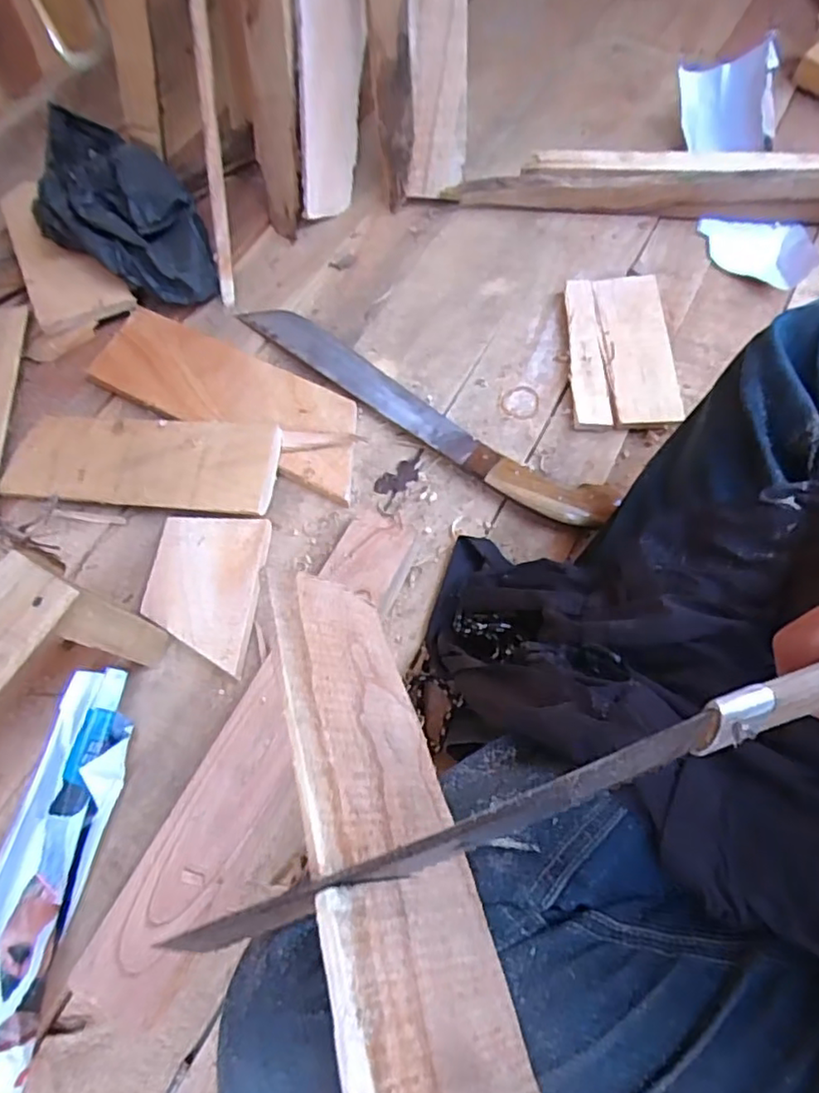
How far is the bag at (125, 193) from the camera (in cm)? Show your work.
Opposite edges: (50, 103), (215, 298)
Actual span ≈ 27.4 cm
Span in pixels = √((215 - 50)² + (298 - 103)²) = 255 px
Focal length ≈ 630 px
Depth = focal length · actual span / span in pixels = 630 · 27.4 / 255 = 67.7 cm
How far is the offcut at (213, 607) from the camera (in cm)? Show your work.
Opposite edges: (266, 519), (229, 676)
Actual span ≈ 13.7 cm
Span in pixels = √((266 - 229)² + (676 - 519)²) = 161 px
Depth = focal length · actual span / span in pixels = 630 · 13.7 / 161 = 53.6 cm
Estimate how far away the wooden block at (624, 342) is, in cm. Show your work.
Opposite edges: (624, 276), (624, 429)
Actual span ≈ 15.1 cm
Span in pixels = 429 - 276 = 153 px
Depth = focal length · actual span / span in pixels = 630 · 15.1 / 153 = 62.2 cm
